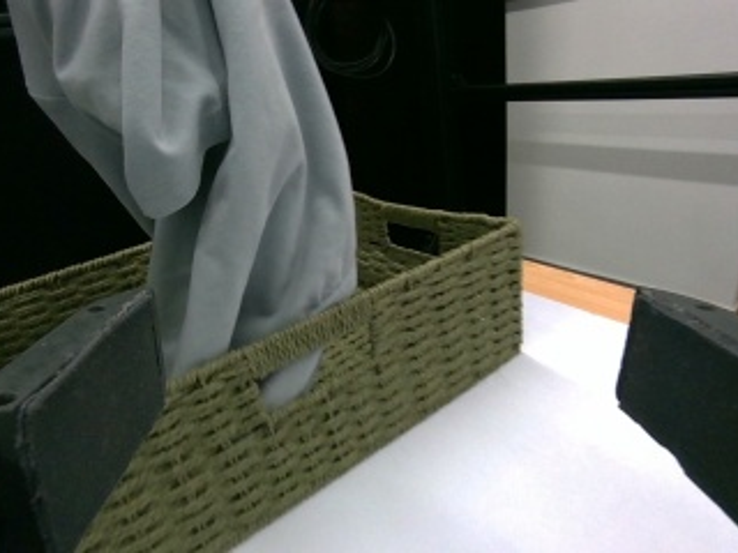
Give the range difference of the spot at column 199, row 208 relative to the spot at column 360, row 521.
about -40 mm
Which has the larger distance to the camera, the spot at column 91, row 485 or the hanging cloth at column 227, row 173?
the hanging cloth at column 227, row 173
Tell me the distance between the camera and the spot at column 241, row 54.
about 230 mm
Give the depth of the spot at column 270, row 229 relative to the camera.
about 272 mm
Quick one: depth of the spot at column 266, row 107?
about 238 mm
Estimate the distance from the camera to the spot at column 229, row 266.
about 254 mm
